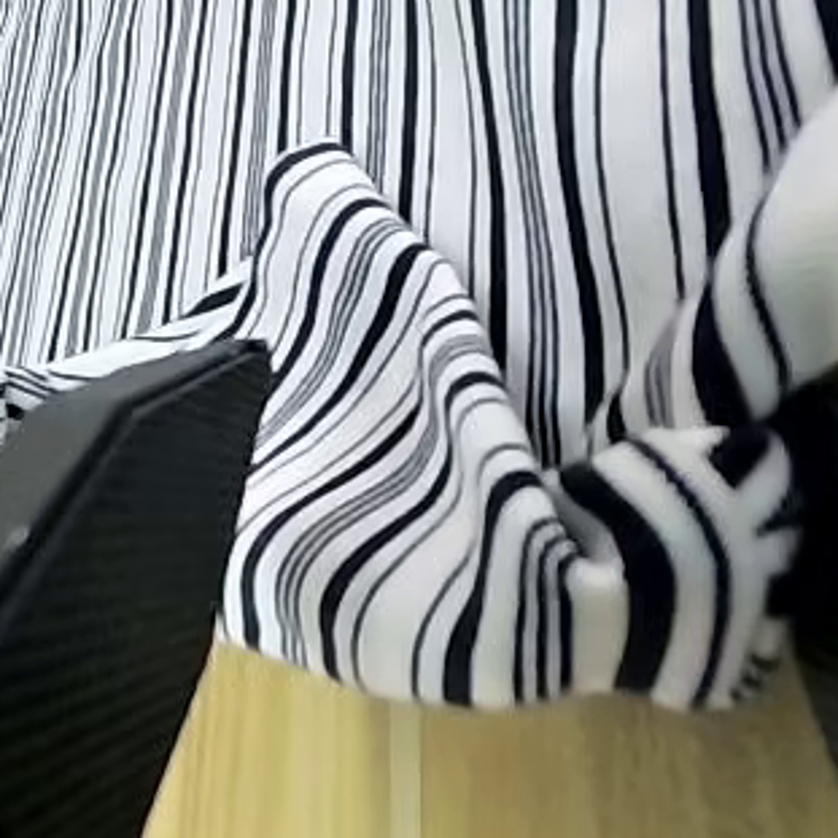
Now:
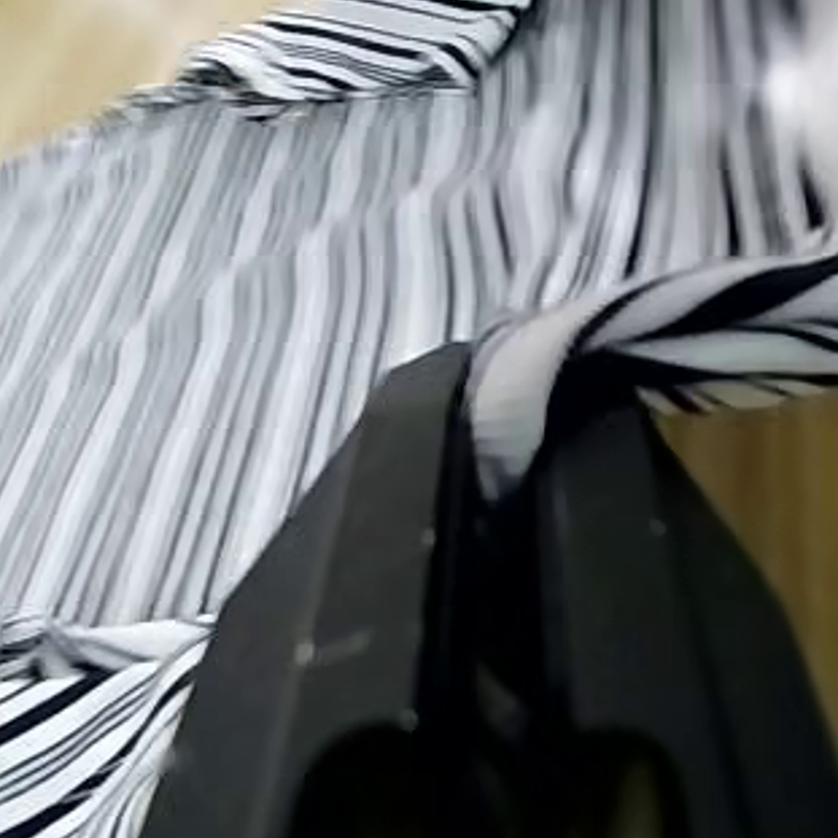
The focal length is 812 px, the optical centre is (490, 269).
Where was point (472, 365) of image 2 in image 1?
moved
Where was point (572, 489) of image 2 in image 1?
on the gripper
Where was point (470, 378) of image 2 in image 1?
moved
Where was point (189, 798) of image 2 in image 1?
on the gripper
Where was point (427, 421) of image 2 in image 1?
on the gripper
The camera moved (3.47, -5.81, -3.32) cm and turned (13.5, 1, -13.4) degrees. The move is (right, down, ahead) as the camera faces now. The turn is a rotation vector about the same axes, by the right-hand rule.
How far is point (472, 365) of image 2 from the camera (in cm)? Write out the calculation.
Same point in image 1: it moved, so can't triangulate
Depth by eye ≈ 7.6 cm
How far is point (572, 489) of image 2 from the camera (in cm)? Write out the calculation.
Same point in image 1: it moves with the camera, so can't triangulate
Depth by eye ≈ 6.6 cm
